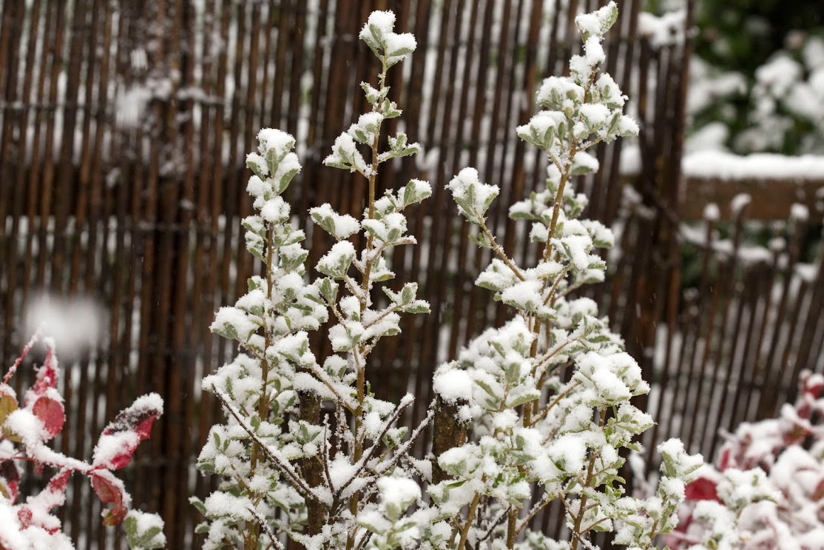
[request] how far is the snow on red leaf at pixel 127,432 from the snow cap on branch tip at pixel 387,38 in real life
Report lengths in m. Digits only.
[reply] 0.250
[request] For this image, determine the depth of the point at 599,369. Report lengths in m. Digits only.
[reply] 0.623
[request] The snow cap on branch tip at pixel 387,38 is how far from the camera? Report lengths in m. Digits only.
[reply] 0.652
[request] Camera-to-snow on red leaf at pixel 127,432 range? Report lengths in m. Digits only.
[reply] 0.681
